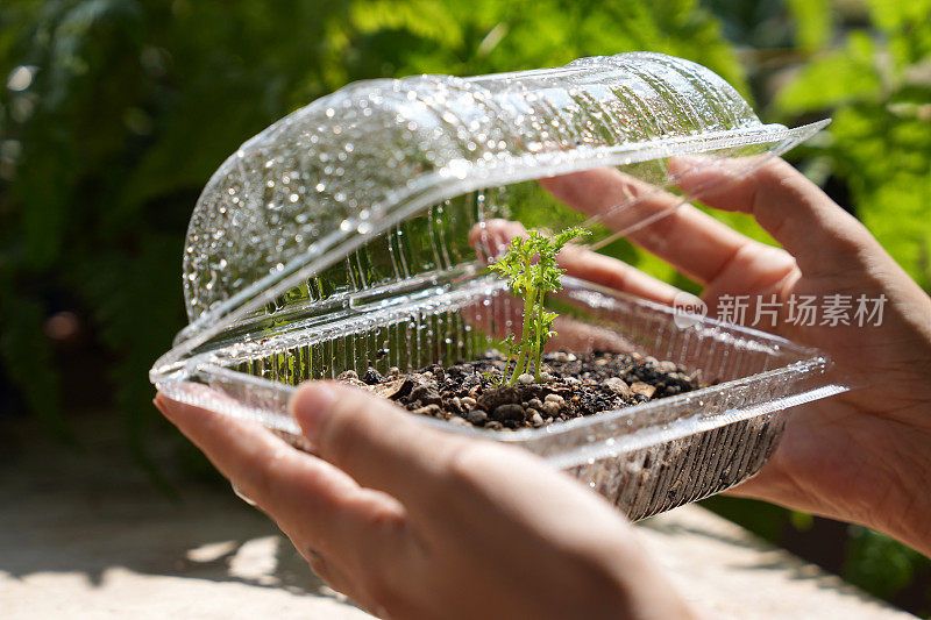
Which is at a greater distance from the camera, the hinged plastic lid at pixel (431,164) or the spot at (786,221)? Looks like the spot at (786,221).
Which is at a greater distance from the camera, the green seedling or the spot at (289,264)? Looks like the green seedling.
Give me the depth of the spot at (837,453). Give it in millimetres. That's 411 mm.
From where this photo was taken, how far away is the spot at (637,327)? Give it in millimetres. 433 mm.
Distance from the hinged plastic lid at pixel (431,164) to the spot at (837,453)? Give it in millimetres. Looks like 192 mm.
